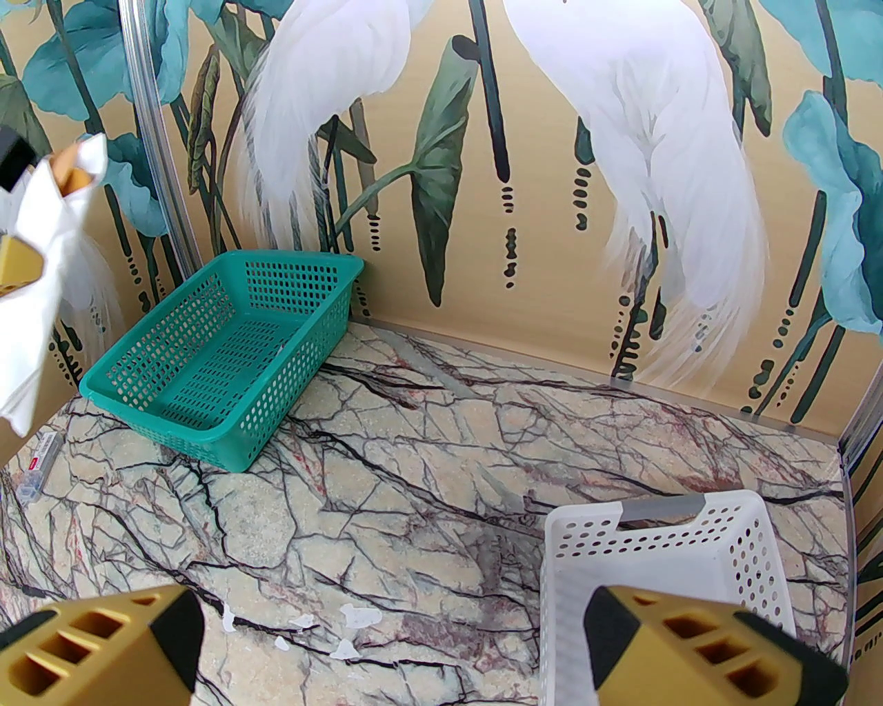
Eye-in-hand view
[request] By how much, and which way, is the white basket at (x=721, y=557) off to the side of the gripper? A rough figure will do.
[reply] right 31 centimetres
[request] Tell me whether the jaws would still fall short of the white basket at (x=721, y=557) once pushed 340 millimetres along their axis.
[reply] no
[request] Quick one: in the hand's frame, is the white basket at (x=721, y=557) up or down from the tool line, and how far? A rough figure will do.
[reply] down 23 centimetres
